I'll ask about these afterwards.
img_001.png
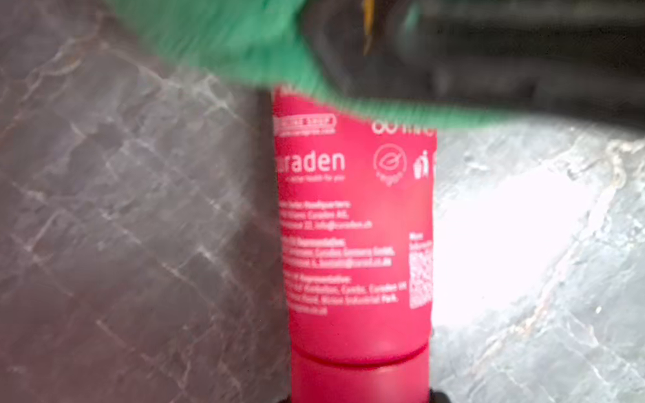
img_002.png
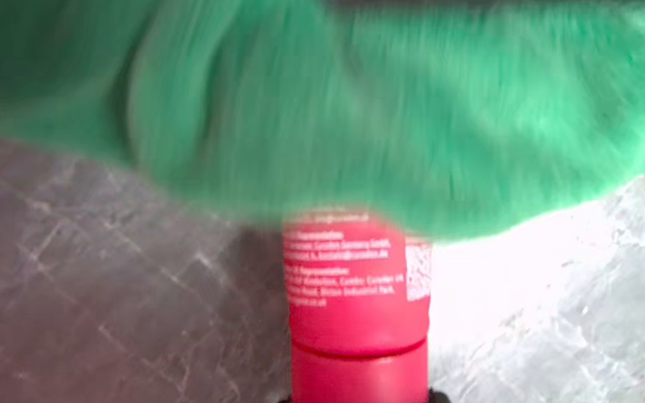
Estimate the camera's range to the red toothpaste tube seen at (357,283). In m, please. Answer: 0.077
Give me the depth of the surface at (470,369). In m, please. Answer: 0.115
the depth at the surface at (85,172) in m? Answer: 0.103
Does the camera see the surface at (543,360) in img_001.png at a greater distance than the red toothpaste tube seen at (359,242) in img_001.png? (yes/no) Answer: Yes
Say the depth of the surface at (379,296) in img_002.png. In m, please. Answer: 0.077
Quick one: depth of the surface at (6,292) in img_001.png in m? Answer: 0.102
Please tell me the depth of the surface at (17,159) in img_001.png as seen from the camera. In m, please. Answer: 0.098
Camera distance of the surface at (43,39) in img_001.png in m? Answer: 0.094
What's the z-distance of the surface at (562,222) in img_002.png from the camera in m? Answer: 0.112
